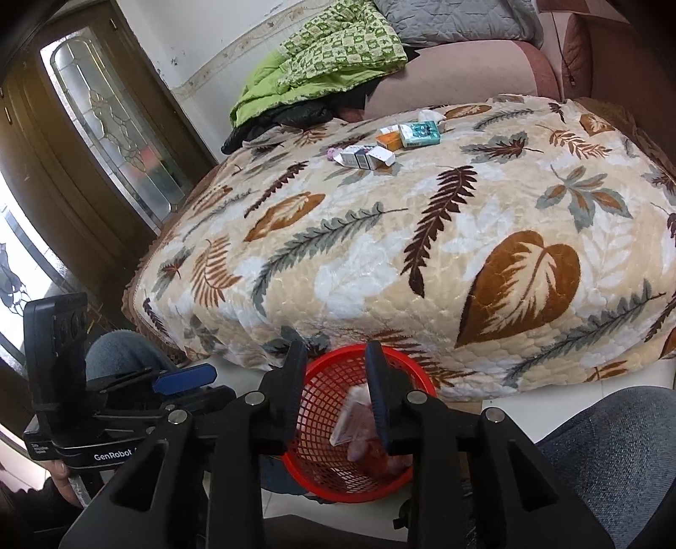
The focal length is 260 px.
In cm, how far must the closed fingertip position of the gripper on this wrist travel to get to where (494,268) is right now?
19.0

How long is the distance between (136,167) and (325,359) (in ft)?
4.19

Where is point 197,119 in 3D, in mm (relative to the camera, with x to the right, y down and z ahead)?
(-804, -937, 1131)

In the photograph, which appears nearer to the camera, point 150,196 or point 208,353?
point 208,353

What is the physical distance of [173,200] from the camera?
110.5cm

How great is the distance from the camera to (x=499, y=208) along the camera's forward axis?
0.26 meters

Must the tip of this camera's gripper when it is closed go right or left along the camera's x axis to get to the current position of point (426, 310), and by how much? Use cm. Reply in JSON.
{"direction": "right", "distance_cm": 9.0}

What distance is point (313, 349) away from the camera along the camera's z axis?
0.37m

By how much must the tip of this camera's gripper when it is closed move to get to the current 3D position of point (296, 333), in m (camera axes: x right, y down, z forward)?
(-0.058, 0.038, 0.230)

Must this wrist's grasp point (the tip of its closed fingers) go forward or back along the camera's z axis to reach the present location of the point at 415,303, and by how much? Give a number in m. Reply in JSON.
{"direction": "forward", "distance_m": 0.127}

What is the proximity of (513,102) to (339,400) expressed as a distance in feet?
2.82

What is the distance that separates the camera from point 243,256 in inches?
15.77

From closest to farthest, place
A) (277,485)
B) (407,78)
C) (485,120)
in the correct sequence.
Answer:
(277,485) < (485,120) < (407,78)

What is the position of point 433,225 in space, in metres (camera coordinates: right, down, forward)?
(0.112, -0.064, 0.283)

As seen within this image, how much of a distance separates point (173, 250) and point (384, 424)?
67.5 centimetres

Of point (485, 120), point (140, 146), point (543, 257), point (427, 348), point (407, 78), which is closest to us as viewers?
point (543, 257)

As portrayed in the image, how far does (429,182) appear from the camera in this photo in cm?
33.9

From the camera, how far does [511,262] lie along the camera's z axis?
218 millimetres

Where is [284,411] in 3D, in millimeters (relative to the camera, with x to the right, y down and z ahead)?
(-17, 43, 78)

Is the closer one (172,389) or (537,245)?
(172,389)

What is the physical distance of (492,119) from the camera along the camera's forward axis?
434 mm

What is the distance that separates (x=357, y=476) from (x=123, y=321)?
1129 millimetres

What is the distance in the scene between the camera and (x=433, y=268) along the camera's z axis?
0.26 meters

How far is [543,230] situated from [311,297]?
0.29 meters

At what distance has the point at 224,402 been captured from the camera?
155 millimetres

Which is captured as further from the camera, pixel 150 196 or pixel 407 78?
pixel 150 196

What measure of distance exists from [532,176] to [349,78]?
2.249 feet
